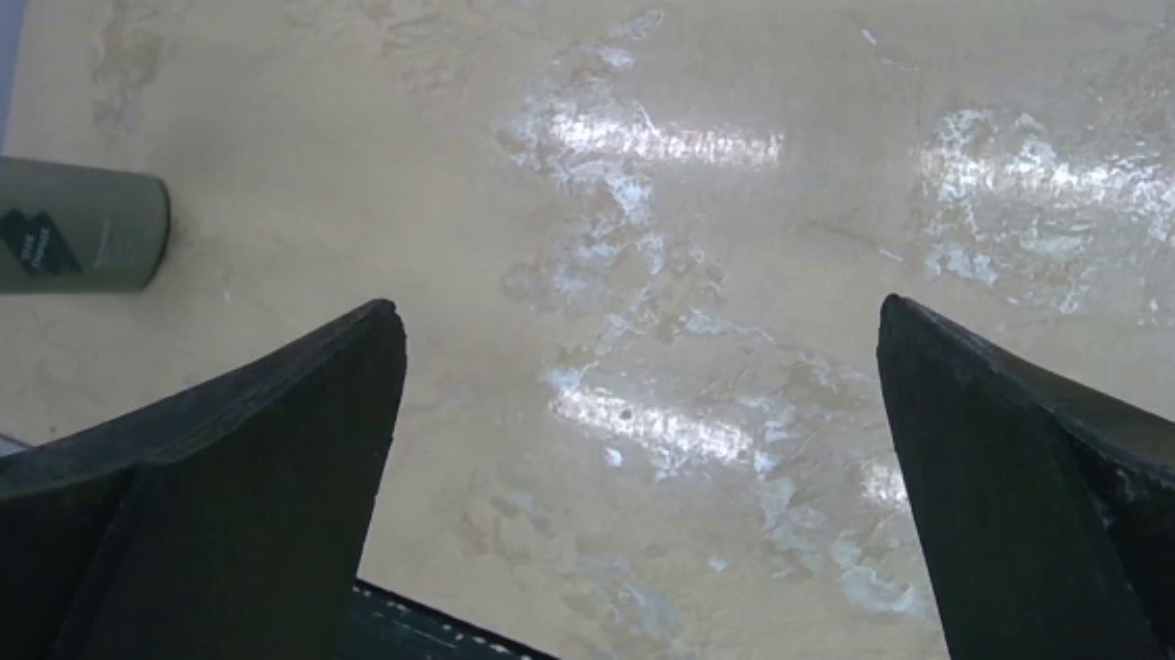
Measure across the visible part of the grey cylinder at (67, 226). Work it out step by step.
True size ~ 8.2 cm
Edge pixels: (67, 165), (67, 293)
Size in the image = 293 - 165 = 128 px
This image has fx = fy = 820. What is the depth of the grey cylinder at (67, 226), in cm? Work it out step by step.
Distance from the camera = focal length * true size / size in the image = 820 * 8.2 / 128 = 52.5 cm
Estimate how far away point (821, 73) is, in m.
0.379
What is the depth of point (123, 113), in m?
0.592
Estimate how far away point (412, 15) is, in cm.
48.4
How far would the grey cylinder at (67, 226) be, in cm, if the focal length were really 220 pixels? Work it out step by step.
Distance from the camera = focal length * true size / size in the image = 220 * 8.2 / 128 = 14.1 cm
